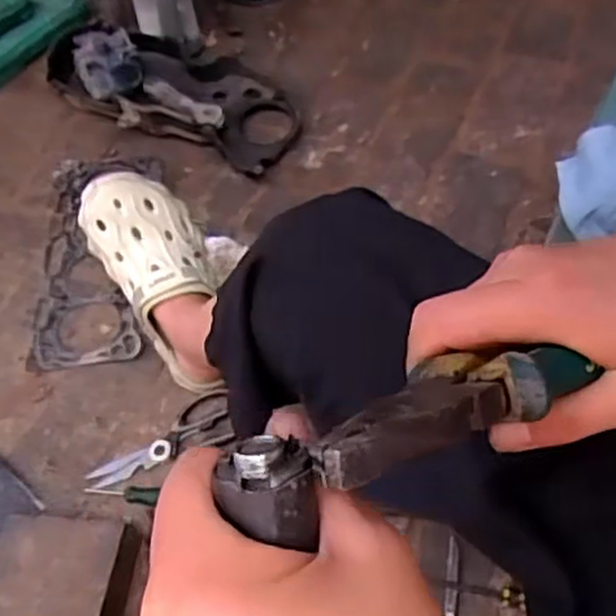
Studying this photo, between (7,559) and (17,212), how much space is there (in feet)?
1.627

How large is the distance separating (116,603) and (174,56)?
782 millimetres

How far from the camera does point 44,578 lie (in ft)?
2.457

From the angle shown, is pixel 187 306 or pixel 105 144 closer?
pixel 187 306

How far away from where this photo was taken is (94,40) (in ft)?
3.644

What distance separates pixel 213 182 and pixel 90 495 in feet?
1.484

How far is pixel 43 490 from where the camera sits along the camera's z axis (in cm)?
85.1

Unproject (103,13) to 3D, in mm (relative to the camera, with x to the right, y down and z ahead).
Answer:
(-337, -493, 1280)

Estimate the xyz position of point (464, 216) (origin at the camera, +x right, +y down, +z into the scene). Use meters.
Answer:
(0.215, -0.126, 1.007)

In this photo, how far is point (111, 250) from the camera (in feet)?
2.704

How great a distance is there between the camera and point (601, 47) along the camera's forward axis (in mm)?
1143

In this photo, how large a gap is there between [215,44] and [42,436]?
26.30 inches

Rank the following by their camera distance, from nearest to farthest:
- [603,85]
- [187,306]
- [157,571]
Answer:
[157,571]
[187,306]
[603,85]

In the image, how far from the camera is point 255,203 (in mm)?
1036

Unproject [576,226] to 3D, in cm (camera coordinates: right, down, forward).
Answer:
(23.5, -7.1, 63.6)

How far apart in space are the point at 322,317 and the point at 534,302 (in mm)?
183

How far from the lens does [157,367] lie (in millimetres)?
912

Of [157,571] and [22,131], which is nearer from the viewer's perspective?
[157,571]

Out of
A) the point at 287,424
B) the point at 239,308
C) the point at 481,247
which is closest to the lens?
the point at 287,424

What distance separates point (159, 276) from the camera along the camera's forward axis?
80.3 cm

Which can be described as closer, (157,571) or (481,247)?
(157,571)

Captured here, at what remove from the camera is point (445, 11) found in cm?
123.9

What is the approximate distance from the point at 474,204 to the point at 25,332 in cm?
59.8
